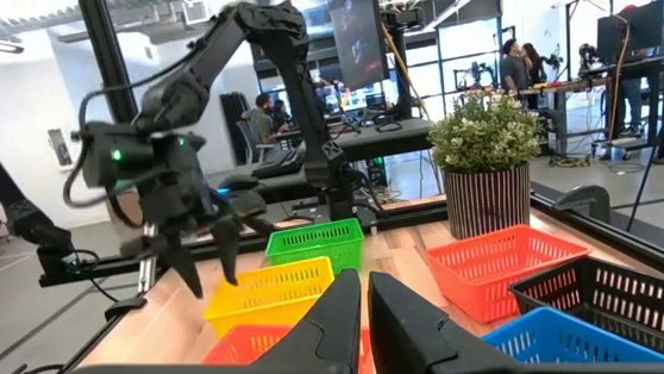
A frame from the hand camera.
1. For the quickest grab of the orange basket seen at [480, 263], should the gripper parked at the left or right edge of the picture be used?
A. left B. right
B
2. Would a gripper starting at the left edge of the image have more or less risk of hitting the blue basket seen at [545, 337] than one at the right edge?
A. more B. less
B
